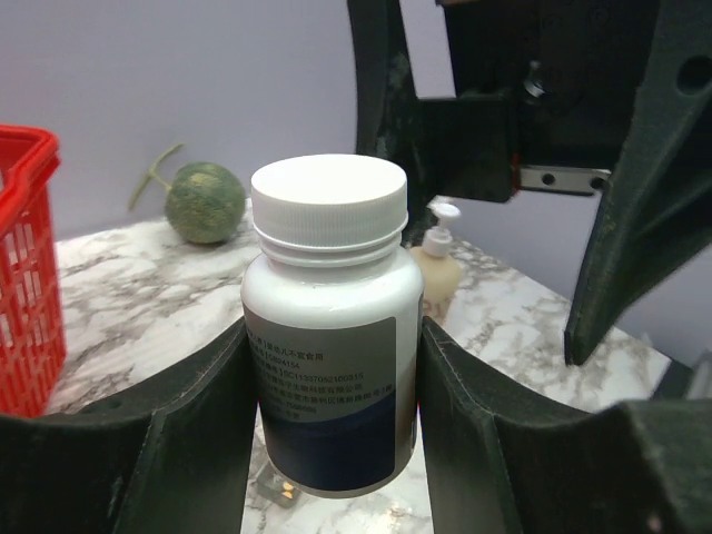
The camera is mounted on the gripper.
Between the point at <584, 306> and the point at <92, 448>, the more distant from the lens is the point at <584, 306>.
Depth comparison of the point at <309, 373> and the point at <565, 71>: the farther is the point at <565, 71>.
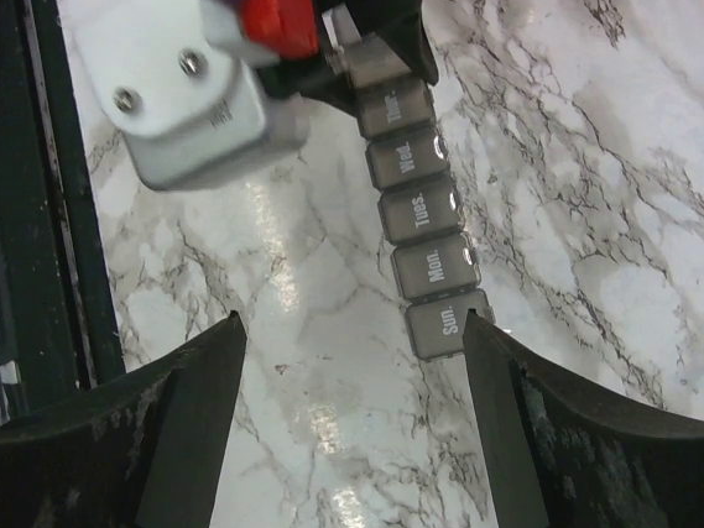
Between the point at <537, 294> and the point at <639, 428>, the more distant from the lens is the point at <537, 294>.
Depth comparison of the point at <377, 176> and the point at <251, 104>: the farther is the point at <377, 176>.
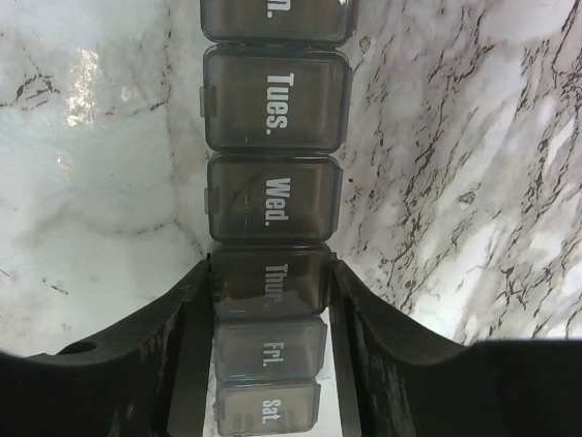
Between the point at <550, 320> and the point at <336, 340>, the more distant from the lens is the point at <550, 320>.
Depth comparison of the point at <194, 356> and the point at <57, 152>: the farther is the point at <57, 152>.
